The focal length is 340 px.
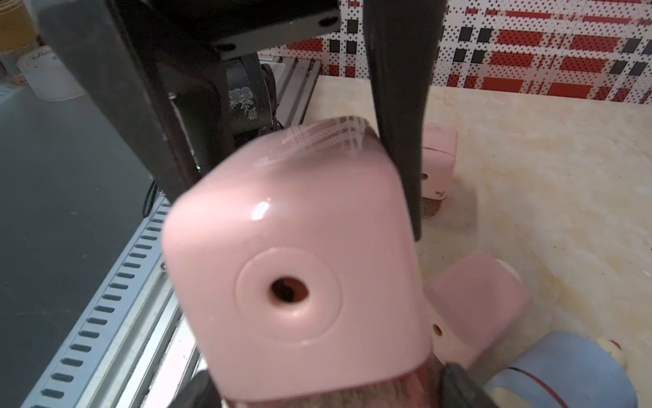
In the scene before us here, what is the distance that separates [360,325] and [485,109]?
551mm

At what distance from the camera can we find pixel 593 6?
511 mm

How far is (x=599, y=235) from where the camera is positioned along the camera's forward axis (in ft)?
1.234

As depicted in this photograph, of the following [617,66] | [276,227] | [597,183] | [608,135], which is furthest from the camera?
[617,66]

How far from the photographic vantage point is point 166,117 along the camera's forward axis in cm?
9.1

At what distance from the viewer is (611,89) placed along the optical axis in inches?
23.22

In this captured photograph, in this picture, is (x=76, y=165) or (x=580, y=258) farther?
(x=76, y=165)

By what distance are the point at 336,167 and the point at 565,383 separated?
0.204m

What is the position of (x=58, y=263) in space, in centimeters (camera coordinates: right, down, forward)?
(-27.3, 5.7, 34.6)

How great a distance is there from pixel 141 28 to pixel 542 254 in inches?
15.67

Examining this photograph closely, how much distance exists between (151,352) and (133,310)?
0.045m

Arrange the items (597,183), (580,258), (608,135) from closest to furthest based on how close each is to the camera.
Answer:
(580,258)
(597,183)
(608,135)

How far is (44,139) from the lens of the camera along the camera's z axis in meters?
0.480

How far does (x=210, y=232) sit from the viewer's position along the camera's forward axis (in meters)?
0.070

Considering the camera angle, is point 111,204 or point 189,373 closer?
point 189,373

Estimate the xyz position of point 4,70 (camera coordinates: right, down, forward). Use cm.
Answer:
(-56.0, -21.6, 58.6)

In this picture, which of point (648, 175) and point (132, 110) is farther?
point (648, 175)

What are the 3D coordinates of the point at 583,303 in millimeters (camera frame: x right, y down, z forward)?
(244, 88, 322)

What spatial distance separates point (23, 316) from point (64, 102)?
0.373 metres

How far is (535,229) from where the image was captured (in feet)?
1.250

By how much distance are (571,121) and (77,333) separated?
674 millimetres

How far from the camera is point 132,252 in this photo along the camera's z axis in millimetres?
353

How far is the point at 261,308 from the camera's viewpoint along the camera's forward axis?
0.244 ft
